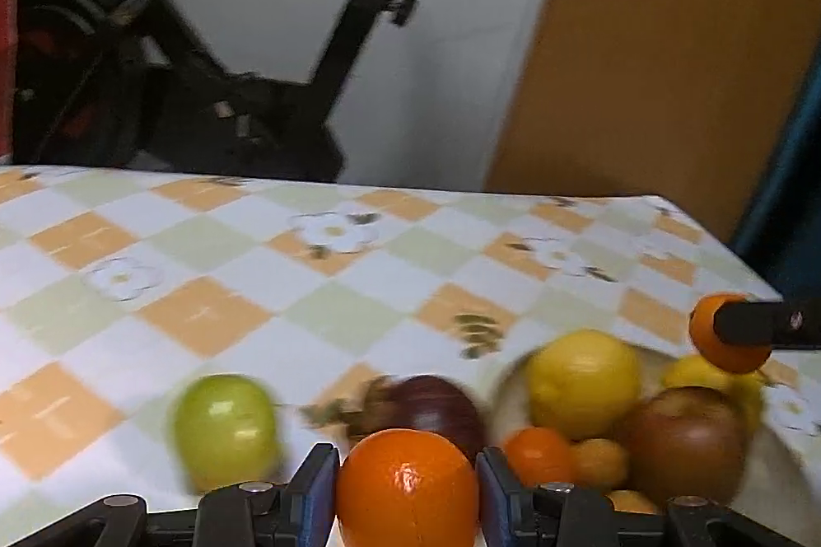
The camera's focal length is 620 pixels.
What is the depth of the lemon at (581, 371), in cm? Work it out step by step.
True span ≈ 5.4 cm
Edges: (577, 330), (590, 440)
Span in the image = √((590 - 577)² + (440 - 330)²) = 111 px
Depth = focal length × true span / span in the image = 620 × 5.4 / 111 = 30.2 cm
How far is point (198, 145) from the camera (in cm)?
107.7
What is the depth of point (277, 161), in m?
1.071
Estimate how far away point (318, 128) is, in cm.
103.6
